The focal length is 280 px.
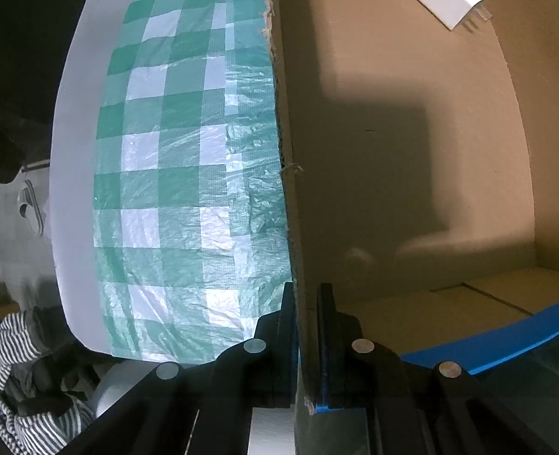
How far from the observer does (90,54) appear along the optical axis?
0.638 feet

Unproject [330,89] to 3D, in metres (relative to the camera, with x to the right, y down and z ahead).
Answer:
(0.035, -0.099, 0.184)

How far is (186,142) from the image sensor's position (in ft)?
0.64

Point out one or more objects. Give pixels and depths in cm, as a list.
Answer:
- green checked cloth (177,136): 19.5 cm

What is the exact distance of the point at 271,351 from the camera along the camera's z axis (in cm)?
8.0

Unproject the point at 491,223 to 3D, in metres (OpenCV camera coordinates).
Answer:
(0.170, -0.002, 0.182)

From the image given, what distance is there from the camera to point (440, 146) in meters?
0.18

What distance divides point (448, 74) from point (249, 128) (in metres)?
0.17

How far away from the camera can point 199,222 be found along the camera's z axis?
198 mm

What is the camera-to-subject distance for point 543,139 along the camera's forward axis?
0.15 metres

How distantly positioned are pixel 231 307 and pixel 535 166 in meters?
0.28

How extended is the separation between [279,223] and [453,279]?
0.14 metres

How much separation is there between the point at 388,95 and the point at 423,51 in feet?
0.20

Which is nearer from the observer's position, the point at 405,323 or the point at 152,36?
the point at 405,323

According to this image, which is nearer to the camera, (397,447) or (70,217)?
(397,447)

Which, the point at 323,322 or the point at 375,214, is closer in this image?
the point at 323,322

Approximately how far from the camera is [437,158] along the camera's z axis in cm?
18.3

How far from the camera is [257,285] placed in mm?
198
